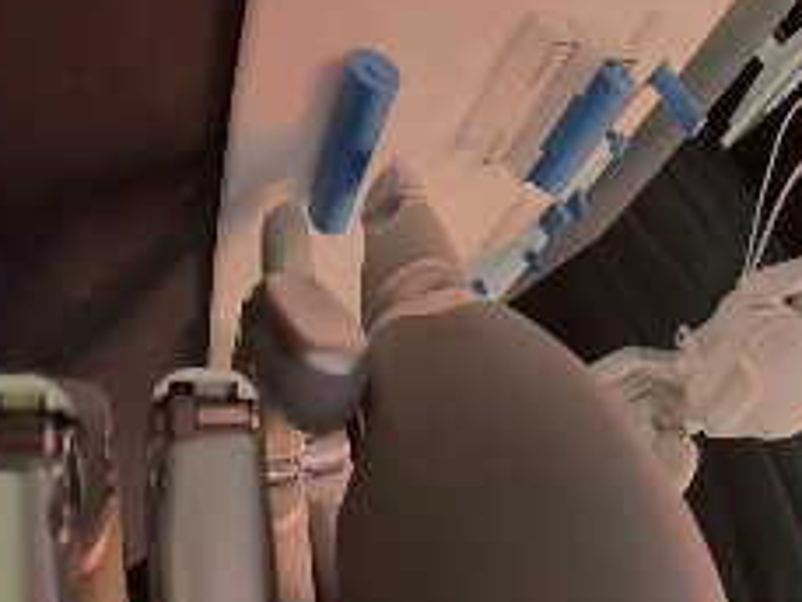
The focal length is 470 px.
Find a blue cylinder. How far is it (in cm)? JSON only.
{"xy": [372, 82], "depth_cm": 11.0}
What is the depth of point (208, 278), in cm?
15.1
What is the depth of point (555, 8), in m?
0.156
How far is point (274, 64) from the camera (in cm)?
10.2
